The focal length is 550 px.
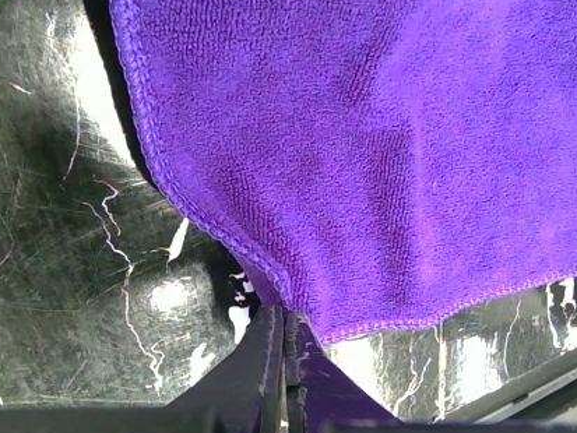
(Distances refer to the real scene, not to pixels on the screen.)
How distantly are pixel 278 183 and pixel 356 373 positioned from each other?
0.297ft

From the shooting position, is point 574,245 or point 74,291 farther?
point 574,245

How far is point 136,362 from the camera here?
16.7cm

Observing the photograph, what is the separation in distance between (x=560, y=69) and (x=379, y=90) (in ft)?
0.264

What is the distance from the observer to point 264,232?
0.538ft

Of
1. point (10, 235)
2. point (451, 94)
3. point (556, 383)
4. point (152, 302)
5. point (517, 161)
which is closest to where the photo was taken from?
point (10, 235)

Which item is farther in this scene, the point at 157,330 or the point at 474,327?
the point at 474,327

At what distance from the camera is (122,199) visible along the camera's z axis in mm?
151

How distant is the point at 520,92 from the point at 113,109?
0.140m

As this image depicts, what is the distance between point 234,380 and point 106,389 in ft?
0.294

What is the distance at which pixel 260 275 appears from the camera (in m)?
0.162

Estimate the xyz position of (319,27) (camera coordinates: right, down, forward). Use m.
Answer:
(0.009, -0.053, 0.158)

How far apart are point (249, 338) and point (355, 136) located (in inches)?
3.13

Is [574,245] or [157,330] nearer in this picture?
[157,330]

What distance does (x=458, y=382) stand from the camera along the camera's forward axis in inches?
9.51

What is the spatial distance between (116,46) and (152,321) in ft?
0.259

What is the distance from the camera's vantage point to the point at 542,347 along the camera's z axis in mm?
264

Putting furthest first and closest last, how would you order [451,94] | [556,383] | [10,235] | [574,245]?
[556,383] → [574,245] → [451,94] → [10,235]

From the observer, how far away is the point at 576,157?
0.720ft

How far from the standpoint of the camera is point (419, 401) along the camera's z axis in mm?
233

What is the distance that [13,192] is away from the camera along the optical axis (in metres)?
0.138

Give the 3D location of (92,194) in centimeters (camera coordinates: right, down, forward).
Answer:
(-5.2, -0.6, 14.7)

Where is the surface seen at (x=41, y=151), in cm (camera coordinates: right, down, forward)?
(-6.2, -1.6, 13.8)
